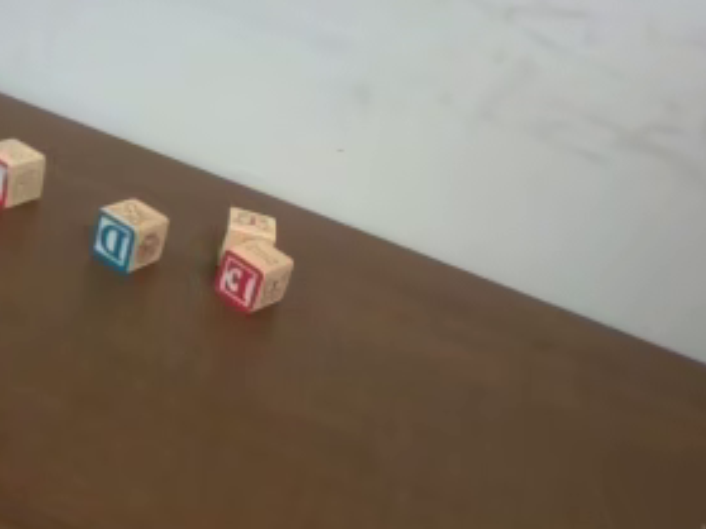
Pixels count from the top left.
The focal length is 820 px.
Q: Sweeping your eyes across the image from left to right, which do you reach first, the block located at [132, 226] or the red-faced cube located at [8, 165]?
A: the red-faced cube
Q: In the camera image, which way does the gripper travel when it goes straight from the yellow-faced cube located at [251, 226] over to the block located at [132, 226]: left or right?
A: left
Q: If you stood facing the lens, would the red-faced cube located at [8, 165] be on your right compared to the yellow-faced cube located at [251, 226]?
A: yes
